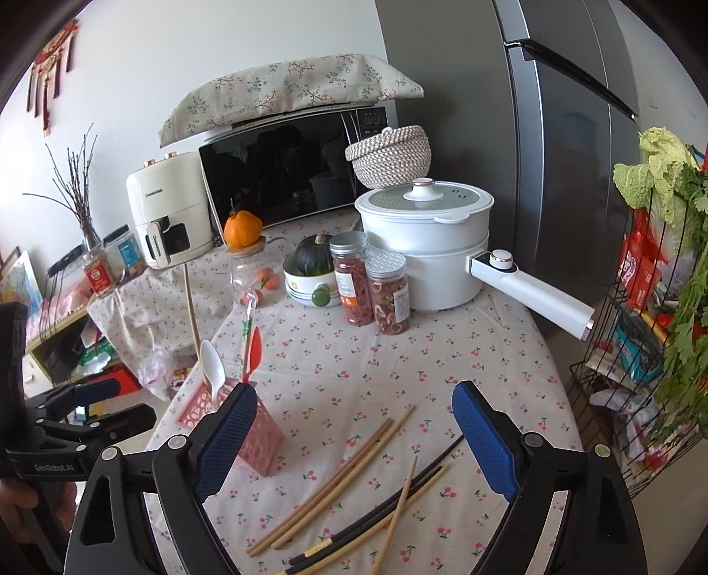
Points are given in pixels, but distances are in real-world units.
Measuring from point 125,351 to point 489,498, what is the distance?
98.6 cm

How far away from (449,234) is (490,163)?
1.116 feet

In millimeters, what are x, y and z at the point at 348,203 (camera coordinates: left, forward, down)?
(21, 638, -267)

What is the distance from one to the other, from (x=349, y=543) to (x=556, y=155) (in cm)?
70.1

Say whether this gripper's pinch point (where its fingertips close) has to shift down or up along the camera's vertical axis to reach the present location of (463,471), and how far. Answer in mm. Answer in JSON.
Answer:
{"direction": "down", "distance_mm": 134}

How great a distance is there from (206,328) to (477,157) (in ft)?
2.779

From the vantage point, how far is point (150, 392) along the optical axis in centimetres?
78.1

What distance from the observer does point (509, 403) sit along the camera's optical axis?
11.44 inches

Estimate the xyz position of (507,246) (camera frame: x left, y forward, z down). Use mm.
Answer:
(-360, 567, -156)

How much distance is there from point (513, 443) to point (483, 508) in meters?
0.216

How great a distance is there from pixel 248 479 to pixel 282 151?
61.7cm

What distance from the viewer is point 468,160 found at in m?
0.572

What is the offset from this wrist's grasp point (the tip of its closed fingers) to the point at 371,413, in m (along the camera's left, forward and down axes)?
(-0.017, 0.194, 0.090)

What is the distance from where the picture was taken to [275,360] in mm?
418

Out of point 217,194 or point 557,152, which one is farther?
point 217,194

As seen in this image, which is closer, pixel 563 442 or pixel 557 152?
pixel 563 442

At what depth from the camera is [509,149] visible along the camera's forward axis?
43.7cm

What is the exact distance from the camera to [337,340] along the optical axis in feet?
1.438

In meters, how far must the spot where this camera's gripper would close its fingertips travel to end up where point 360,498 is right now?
0.190

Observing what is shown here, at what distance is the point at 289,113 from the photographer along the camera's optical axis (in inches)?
18.78

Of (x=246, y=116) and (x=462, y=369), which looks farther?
(x=246, y=116)

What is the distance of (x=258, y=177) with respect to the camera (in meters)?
0.535

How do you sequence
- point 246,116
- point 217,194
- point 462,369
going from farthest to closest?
point 217,194, point 246,116, point 462,369

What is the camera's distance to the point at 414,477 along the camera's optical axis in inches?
9.60

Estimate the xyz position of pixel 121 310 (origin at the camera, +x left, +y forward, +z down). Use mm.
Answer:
(674, 567, -4)

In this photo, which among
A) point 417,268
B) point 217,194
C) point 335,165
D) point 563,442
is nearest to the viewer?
point 563,442

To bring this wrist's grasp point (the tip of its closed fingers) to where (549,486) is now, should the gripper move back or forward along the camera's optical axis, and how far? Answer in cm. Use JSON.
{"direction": "back", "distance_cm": 8.1}
